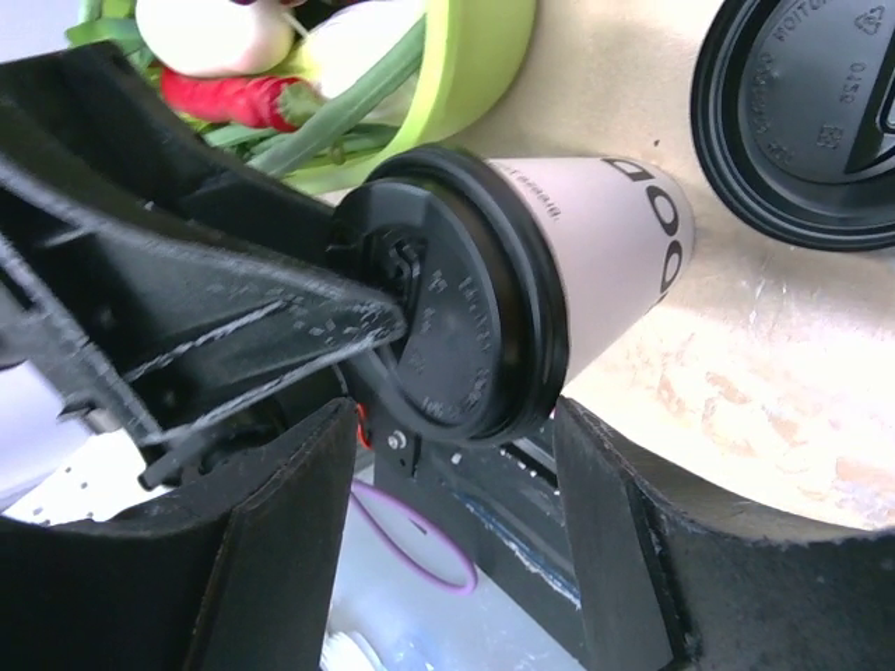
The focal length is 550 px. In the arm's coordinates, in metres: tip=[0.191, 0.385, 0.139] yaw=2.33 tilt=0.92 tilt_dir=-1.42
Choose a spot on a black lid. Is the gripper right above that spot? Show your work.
Black lid: at (437, 231)
Where the gripper would land: (459, 407)
Offset right in the image ~ -0.006 m
Offset up in the image ~ 0.047 m
Image right, in the arm's axes = (cos(yaw), sin(yaw)) = (cos(2.33), sin(2.33)) = (-0.688, 0.725)
Image up, in the arm's axes = (-sin(yaw), cos(yaw)) = (-0.725, -0.688)
Move = offset right * image right + offset up * image up = -0.006 * (-0.688, 0.725) + 0.047 * (-0.725, -0.688) = (-0.030, -0.037) m
Target = tip + move = (0.191, 0.385) + (-0.030, -0.037) = (0.161, 0.348) m
Distance to move = sqrt((-0.030)**2 + (-0.037)**2) = 0.048 m
Lined up (within 0.02 m)? 0.048 >= 0.02, so no
